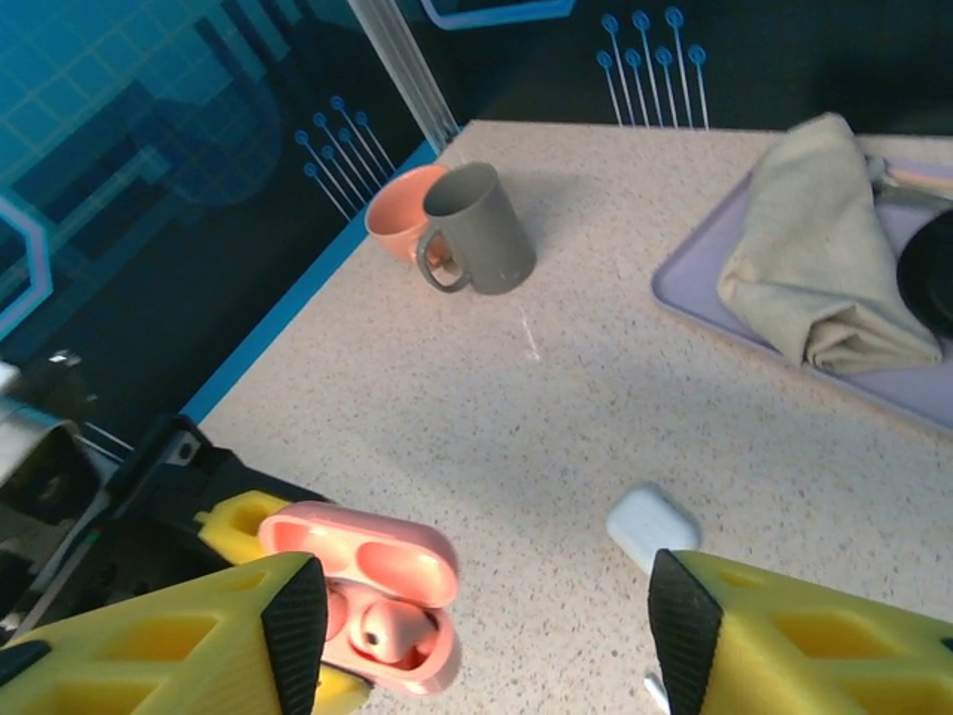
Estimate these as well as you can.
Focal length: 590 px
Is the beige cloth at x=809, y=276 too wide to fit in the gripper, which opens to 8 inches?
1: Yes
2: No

2: No

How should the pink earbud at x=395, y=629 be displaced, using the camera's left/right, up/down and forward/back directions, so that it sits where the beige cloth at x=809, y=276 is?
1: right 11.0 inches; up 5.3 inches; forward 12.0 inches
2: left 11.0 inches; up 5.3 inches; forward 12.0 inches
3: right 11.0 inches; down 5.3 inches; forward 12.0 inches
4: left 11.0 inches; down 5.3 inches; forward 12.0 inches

1: right 11.0 inches; up 5.3 inches; forward 12.0 inches

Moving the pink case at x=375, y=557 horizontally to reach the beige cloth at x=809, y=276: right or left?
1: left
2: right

2: right

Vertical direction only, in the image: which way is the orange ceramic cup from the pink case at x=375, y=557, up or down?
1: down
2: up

2: up

